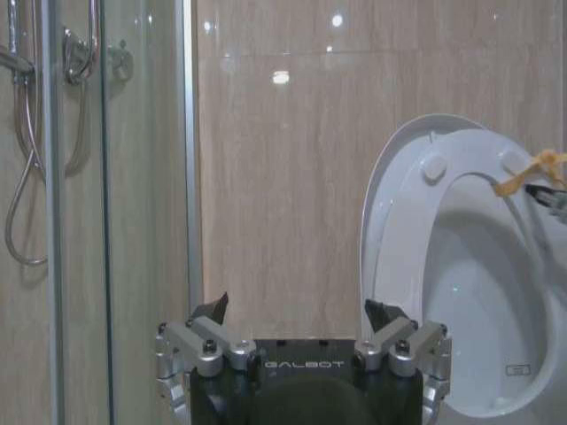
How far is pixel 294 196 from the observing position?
2.805 ft

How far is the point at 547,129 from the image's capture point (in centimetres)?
82.1

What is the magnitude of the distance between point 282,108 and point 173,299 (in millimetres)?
504

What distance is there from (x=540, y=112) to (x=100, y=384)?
3.901 ft

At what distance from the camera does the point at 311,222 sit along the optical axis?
85.3cm

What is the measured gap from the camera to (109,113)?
1.685 ft

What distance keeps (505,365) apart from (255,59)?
2.666 feet

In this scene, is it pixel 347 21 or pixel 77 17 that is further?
pixel 347 21

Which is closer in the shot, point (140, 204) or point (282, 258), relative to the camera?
point (140, 204)

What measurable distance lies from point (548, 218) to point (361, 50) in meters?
0.55

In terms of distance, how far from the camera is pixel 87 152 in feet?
1.52

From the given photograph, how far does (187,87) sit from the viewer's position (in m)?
0.83

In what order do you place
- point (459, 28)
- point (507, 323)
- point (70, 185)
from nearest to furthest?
point (70, 185), point (507, 323), point (459, 28)

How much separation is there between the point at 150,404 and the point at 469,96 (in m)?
1.04

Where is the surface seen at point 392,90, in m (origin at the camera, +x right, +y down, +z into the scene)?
(0.319, -0.278, 0.836)

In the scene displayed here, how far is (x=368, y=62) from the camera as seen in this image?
0.84m

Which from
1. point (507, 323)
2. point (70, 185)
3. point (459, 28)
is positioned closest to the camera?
point (70, 185)

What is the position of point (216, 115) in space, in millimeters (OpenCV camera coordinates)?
(-202, -230, 867)

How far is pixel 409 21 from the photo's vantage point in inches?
32.74

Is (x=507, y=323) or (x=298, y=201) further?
(x=298, y=201)

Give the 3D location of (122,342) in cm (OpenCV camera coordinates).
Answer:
(-30.2, 17.6, 54.2)

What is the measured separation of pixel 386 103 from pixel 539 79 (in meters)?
0.44

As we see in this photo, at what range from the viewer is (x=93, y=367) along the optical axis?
473 millimetres
